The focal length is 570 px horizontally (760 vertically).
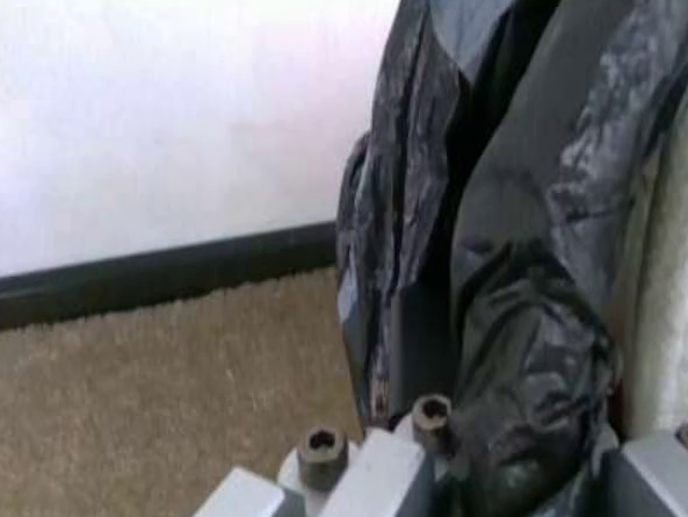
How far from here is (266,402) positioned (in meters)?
0.46

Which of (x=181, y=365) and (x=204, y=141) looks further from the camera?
(x=181, y=365)

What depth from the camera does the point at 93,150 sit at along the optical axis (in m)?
0.36

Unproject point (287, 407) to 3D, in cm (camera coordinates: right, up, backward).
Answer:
(-4.4, -8.9, -45.9)

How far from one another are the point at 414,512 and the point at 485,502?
1.1 centimetres

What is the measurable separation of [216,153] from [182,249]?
88mm

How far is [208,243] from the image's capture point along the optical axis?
453 millimetres

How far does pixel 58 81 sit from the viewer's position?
1.130ft

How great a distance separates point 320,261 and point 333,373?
0.239 feet

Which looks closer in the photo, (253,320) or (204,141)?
(204,141)

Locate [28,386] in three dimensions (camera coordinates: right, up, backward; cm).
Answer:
(-23.3, -7.2, -45.0)

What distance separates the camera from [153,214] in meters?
0.42

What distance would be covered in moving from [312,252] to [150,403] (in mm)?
152

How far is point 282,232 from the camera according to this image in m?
0.46

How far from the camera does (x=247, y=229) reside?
18.07 inches

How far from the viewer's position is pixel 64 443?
438 mm

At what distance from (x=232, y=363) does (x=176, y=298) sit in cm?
6.1

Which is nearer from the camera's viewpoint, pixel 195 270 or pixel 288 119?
pixel 288 119

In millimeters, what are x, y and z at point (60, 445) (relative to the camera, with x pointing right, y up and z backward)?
(-205, -103, -437)

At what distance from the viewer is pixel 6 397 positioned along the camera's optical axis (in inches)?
17.56

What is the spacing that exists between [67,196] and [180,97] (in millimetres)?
92
